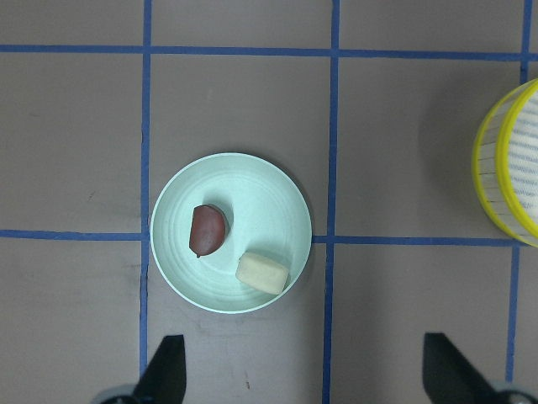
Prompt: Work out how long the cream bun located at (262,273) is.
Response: 2.4 inches

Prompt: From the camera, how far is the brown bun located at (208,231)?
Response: 18.4 inches

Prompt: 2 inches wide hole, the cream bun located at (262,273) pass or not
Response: yes

